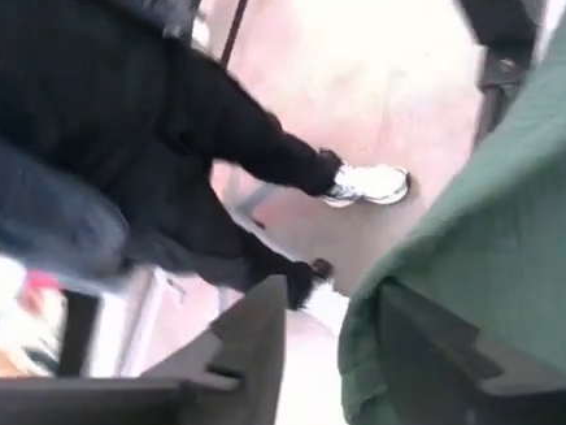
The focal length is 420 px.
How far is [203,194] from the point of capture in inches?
27.75

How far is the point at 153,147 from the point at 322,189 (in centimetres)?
53.6

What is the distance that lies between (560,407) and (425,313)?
3.8 cm

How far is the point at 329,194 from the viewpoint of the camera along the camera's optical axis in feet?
3.57

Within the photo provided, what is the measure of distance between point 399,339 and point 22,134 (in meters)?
0.53

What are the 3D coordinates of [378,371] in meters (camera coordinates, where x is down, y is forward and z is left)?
(0.038, 0.100, -0.023)

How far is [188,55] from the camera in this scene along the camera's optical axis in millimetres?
664

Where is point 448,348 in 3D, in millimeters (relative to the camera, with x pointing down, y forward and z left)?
(22, 67, -27)

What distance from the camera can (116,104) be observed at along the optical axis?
0.55 metres

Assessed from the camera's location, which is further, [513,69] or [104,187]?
[104,187]

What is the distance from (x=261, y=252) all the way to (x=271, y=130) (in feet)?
0.82

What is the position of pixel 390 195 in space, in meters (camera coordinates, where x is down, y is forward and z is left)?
(-0.041, 1.039, -0.266)

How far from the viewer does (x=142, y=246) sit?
66.6 centimetres

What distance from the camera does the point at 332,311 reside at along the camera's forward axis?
1.02 metres

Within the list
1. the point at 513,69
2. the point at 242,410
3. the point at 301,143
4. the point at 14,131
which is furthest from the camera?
the point at 301,143

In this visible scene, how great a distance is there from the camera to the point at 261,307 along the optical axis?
8.4 centimetres

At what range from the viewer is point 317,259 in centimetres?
111.7

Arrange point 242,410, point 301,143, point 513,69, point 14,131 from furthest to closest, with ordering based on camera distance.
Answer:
point 301,143
point 14,131
point 513,69
point 242,410

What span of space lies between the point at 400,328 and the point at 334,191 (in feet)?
3.32

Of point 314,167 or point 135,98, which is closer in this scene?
point 135,98

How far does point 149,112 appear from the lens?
1.941ft

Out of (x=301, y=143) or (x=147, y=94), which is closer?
(x=147, y=94)

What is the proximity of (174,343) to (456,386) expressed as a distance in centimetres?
157.4
